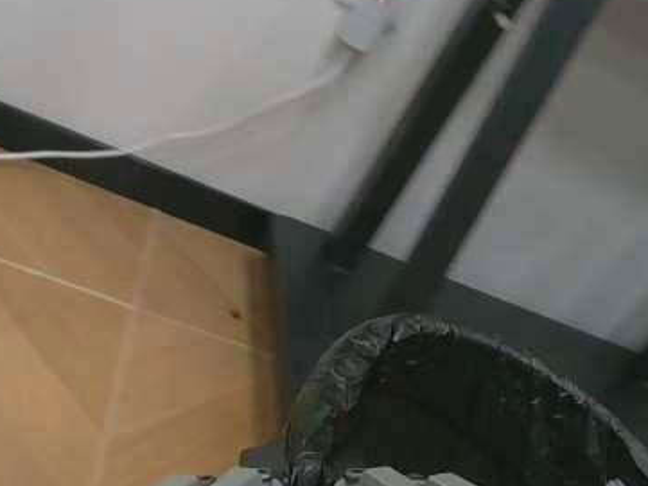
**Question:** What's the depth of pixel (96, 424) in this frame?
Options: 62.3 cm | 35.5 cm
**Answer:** 62.3 cm

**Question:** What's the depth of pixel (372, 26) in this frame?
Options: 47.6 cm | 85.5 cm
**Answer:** 85.5 cm

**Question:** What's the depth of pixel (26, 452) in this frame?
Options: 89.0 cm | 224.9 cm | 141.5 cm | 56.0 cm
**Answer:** 56.0 cm

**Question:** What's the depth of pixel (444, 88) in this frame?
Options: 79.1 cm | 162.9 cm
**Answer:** 79.1 cm

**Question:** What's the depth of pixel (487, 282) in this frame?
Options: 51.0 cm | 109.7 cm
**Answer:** 109.7 cm

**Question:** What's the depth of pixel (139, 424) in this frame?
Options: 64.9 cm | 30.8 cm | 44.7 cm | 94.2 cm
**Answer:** 64.9 cm

